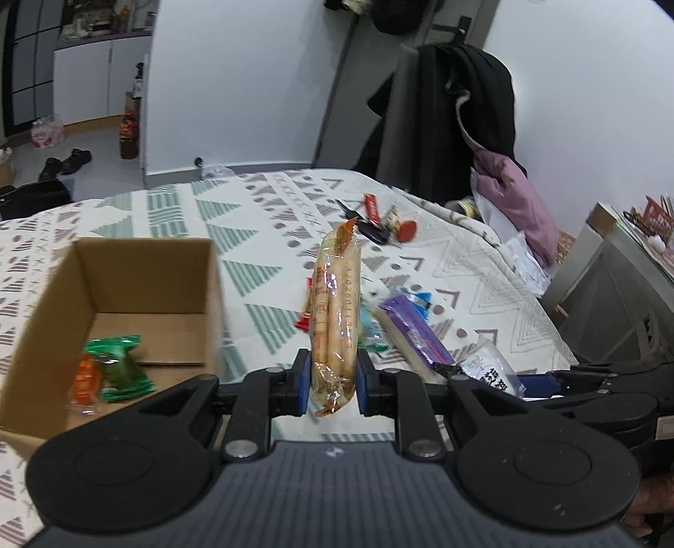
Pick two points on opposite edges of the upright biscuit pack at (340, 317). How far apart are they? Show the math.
Physical size ≈ 2.4 cm
Edges: (310, 316), (359, 318)
Size in the image = √((359 − 310)² + (318 − 316)²) = 49 px
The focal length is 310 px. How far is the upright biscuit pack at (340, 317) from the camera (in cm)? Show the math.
Depth = focal length × physical size ÷ size in the image = 310 × 2.4 ÷ 49 = 15.2 cm
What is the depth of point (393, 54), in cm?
108.2
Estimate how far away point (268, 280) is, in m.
0.39
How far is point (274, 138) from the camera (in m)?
1.52
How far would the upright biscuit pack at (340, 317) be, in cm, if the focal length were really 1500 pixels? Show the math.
Depth = focal length × physical size ÷ size in the image = 1500 × 2.4 ÷ 49 = 73.5 cm
